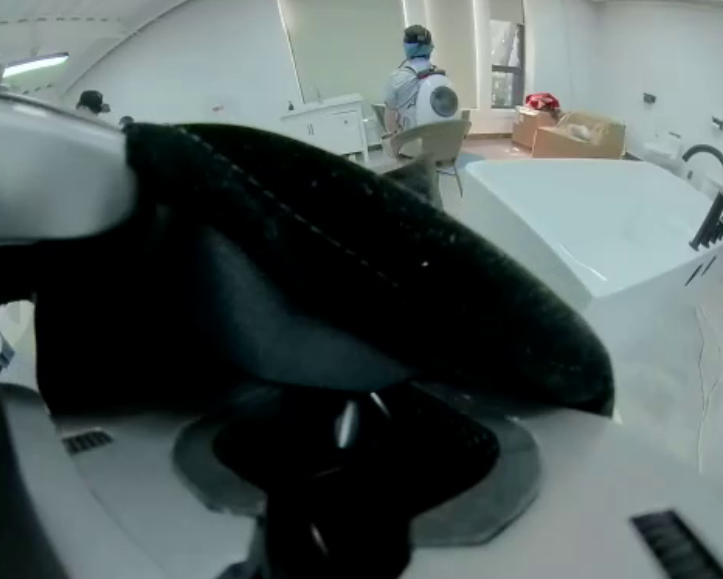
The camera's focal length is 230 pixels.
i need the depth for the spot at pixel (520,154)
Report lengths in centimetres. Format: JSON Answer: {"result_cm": 239}
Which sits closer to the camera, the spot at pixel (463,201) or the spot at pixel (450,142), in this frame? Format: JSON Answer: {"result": "spot at pixel (463,201)"}
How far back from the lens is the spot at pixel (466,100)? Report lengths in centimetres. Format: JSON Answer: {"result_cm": 262}
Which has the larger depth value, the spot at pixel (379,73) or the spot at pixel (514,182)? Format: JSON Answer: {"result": "spot at pixel (379,73)"}
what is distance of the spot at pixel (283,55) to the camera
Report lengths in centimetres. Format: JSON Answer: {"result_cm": 198}
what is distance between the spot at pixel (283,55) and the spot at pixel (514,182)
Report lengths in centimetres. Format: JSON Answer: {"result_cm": 323}
